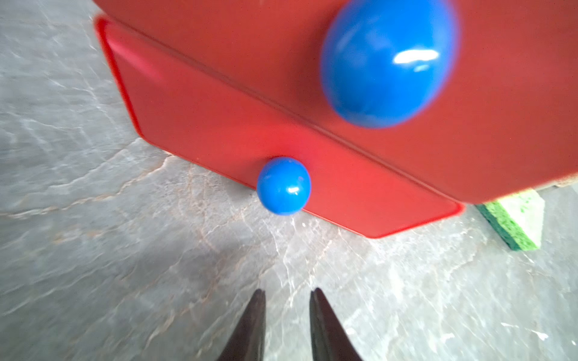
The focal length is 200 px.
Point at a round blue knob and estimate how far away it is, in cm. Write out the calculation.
Location: (388, 51)
Edge pixels: (321, 64), (452, 64)
Span in the image = 452 - 321 = 131 px
Real span ~ 3.0 cm
Distance = focal length * real span / span in the image = 200 * 3.0 / 131 = 4.6 cm
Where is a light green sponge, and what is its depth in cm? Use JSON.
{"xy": [514, 213], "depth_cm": 23.9}
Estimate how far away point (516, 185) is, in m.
0.086
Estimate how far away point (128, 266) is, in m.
0.107
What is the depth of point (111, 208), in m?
0.115
